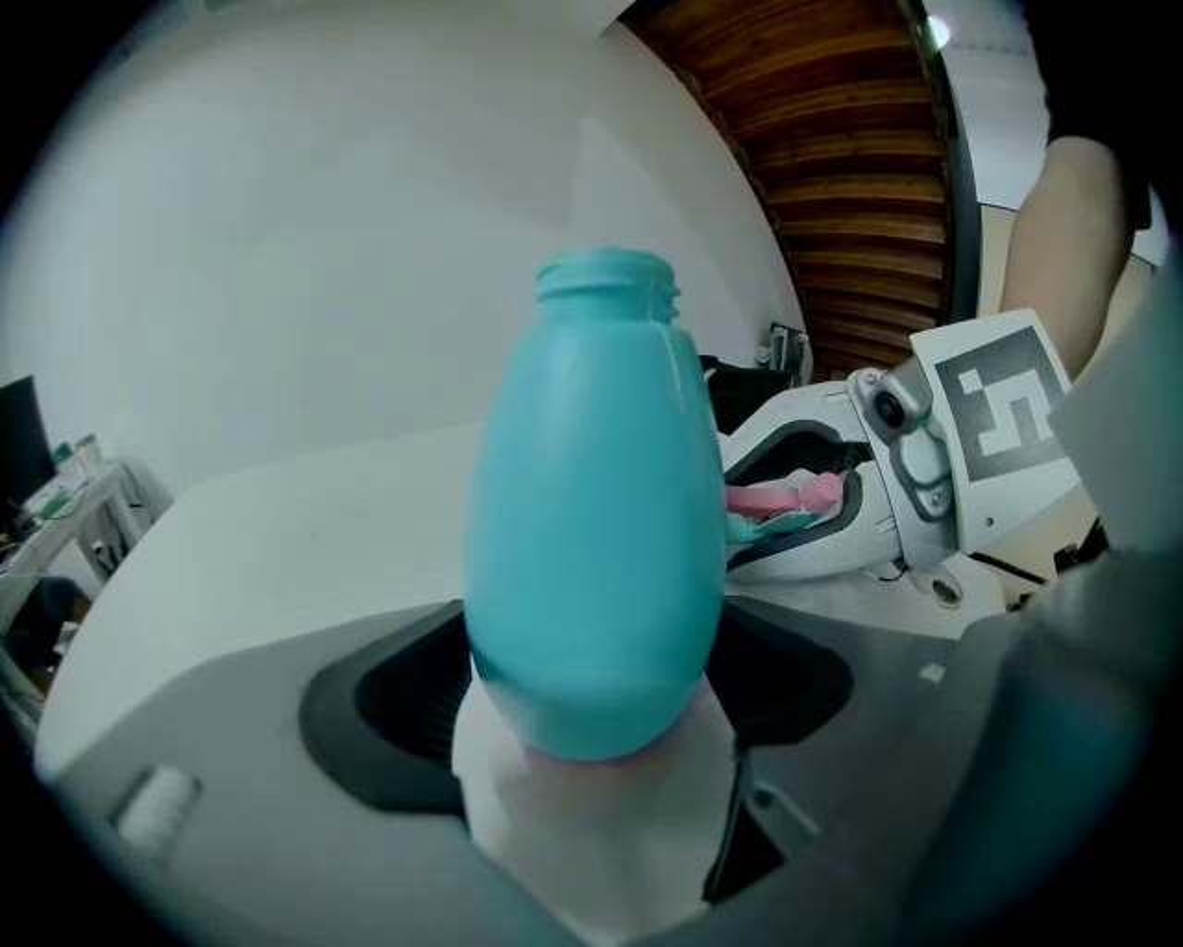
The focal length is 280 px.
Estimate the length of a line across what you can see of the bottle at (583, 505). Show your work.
Real span ≈ 6.5 cm
Opposite edges: (470, 505), (723, 505)
Apparent span = 723 - 470 = 253 px
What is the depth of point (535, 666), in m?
0.064
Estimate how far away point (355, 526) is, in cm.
19.7
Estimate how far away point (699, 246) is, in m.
1.173
